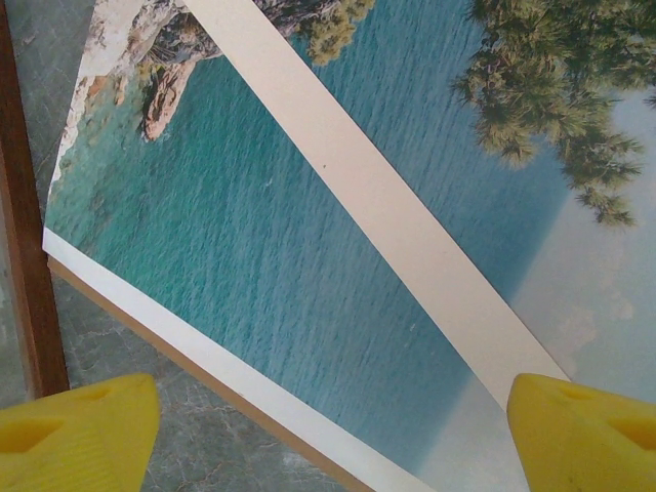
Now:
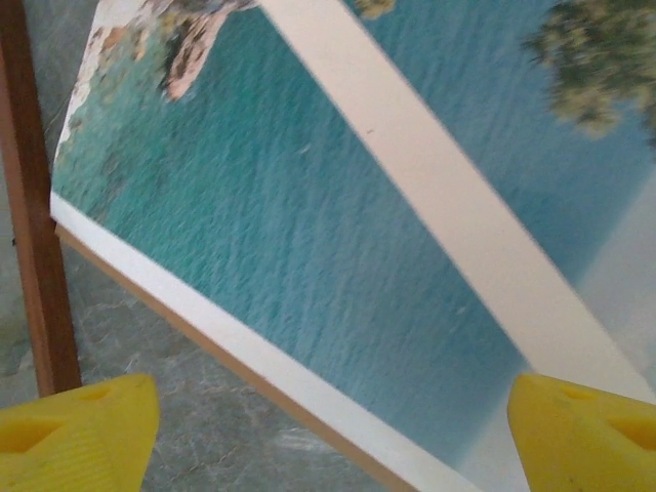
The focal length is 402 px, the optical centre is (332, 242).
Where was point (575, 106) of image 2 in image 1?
[499, 140]
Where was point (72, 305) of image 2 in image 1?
[65, 333]
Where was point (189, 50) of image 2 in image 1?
[163, 95]
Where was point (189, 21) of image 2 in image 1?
[162, 69]
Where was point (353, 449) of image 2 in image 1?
[324, 460]
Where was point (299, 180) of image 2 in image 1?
[265, 212]
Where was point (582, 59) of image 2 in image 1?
[503, 99]
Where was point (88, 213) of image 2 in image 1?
[78, 246]
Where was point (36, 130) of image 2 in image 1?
[28, 171]
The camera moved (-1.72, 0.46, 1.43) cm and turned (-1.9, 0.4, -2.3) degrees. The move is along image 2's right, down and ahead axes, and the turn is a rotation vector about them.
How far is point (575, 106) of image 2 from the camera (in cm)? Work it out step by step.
Match in image 1: (499, 140)
Lens distortion: small
Corrected for the turn = (499, 140) rotated by (1.9, -0.4, 2.3) degrees = (501, 133)
Shift in x = 501 - 575 = -74 px
Pixels from centre = 501 - 332 = 169 px
Depth = (focal length · move right - pixels from centre · move ahead) / shift = (402 · (-1.72) - 169 · 1.43) / (-74) = (-691.44 - 241.67) / (-74) = -933.11 / (-74) = 12.6 cm
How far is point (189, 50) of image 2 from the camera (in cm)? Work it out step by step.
Match in image 1: (163, 95)
Lens distortion: small
Corrected for the turn = (163, 95) rotated by (1.9, -0.4, 2.3) degrees = (164, 72)
Shift in x = 164 - 189 = -25 px
Pixels from centre = 164 - 332 = -168 px
Depth = (focal length · move right - pixels from centre · move ahead) / shift = (402 · (-1.72) - (-168) · 1.43) / (-25) = (-691.44 - (-240.24)) / (-25) = -451.2 / (-25) = 18.0 cm
